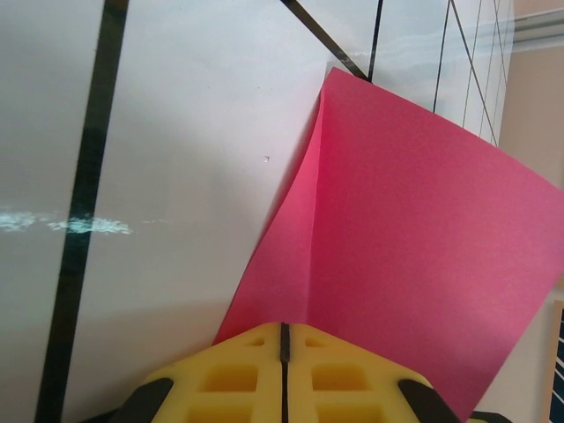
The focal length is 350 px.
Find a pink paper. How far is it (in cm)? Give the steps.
Position in the image: (411, 242)
Endpoints: (280, 207), (533, 315)
Apparent span = √((533 − 280)² + (315 − 207)²) = 275 px
Physical span ≈ 8.1 cm
Depth = focal length × physical span / apparent span = 350 × 8.1 / 275 = 10.3 cm
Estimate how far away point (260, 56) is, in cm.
8.7
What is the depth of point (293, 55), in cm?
9.7
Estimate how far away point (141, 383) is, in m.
0.07
